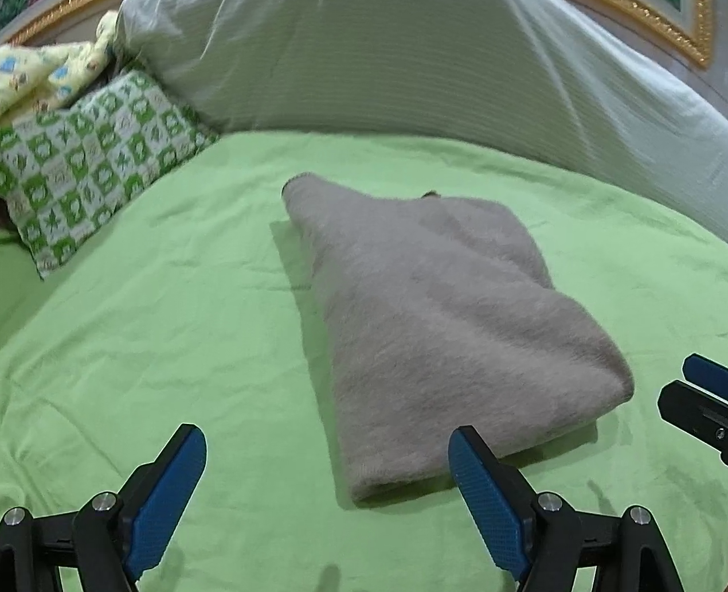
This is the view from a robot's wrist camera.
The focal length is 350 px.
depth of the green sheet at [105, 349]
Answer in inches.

9.6 inches, roughly.

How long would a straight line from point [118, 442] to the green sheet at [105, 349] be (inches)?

Close to 3.6 inches.

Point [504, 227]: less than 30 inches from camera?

Yes.

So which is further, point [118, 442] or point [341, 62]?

Point [341, 62], it's more distant.

